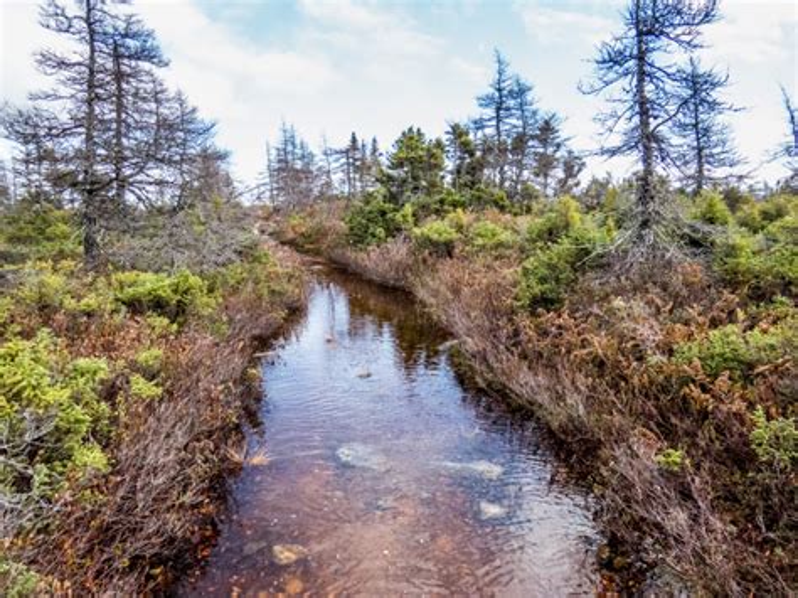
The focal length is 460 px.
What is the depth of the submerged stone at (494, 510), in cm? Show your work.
Opposite edges: (479, 509), (506, 509)
Real span ≈ 29.8 cm
Span in the image = 506 − 479 = 27 px
Depth = focal length × real span ÷ span in the image = 460 × 29.8 ÷ 27 = 507.7 cm
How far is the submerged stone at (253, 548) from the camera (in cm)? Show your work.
Opposite edges: (242, 553), (267, 543)
Real span ≈ 26.6 cm
Span in the image = √((267 − 242)² + (553 − 543)²) = 27 px
Depth = focal length × real span ÷ span in the image = 460 × 26.6 ÷ 27 = 453.2 cm
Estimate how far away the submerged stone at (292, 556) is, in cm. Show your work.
Opposite edges: (272, 553), (307, 553)
Real span ≈ 34.7 cm
Span in the image = 307 − 272 = 35 px
Depth = focal length × real span ÷ span in the image = 460 × 34.7 ÷ 35 = 456.1 cm
